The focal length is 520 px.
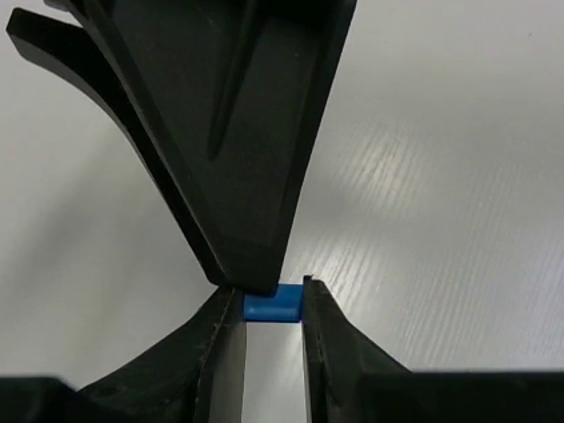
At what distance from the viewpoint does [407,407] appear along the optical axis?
1.33 inches

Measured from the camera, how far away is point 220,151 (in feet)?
0.43

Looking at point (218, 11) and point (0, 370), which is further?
point (0, 370)

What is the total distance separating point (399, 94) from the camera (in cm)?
38.6

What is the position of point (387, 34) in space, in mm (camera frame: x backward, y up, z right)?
(-405, 137, 82)

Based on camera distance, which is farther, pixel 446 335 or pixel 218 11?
pixel 446 335

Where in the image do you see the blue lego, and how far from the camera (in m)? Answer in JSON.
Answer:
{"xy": [274, 304], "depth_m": 0.138}

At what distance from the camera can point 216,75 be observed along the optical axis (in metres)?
0.13

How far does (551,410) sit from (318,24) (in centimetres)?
12.2

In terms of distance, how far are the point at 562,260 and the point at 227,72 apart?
29.3 cm

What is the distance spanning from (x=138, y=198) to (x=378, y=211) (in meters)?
0.16

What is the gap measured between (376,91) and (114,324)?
244mm

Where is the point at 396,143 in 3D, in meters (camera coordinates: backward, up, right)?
(-0.371, 0.048, 0.082)

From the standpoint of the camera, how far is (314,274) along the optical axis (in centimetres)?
33.7

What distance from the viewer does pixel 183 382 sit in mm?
78

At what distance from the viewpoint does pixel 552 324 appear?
32.3 centimetres

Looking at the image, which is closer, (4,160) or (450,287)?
(450,287)

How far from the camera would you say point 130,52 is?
131 millimetres
